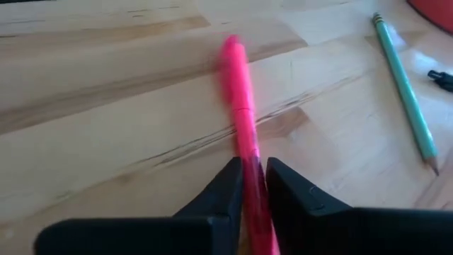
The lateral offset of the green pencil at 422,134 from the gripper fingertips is 10 centimeters to the right.
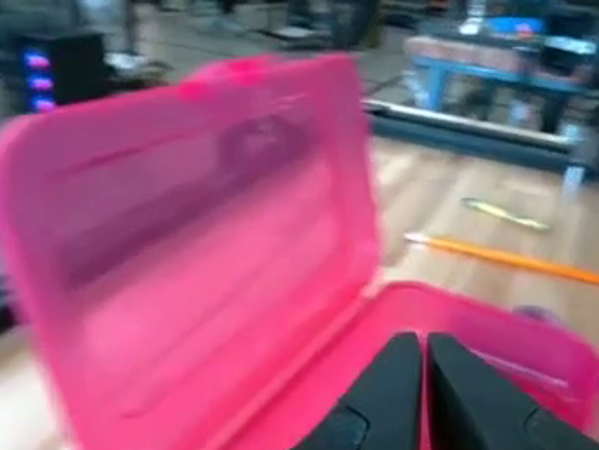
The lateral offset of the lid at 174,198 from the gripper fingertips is 10 centimeters to the left.
